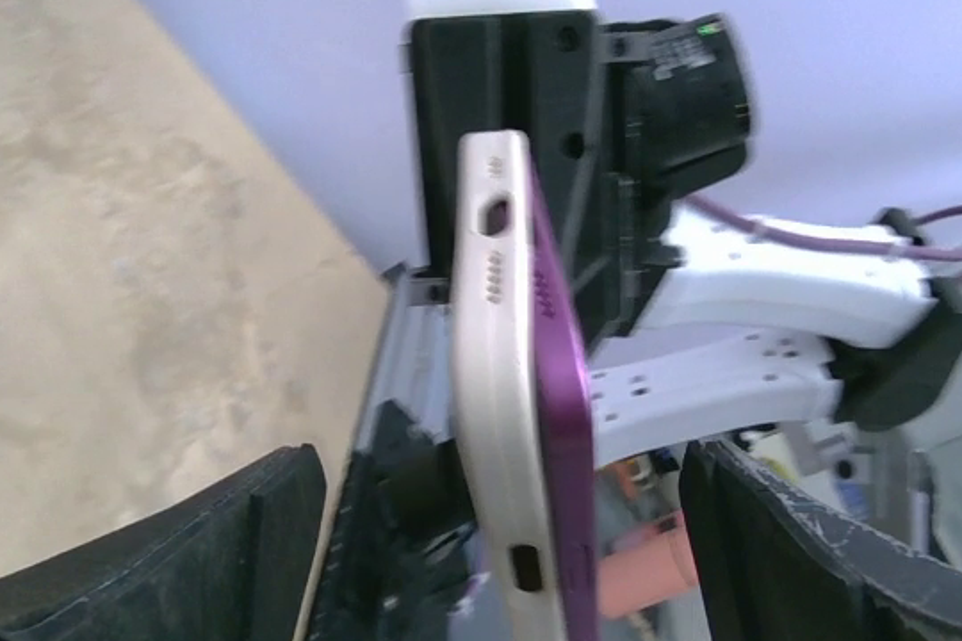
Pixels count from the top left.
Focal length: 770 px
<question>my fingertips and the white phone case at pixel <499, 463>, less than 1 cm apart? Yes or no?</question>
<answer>No.</answer>
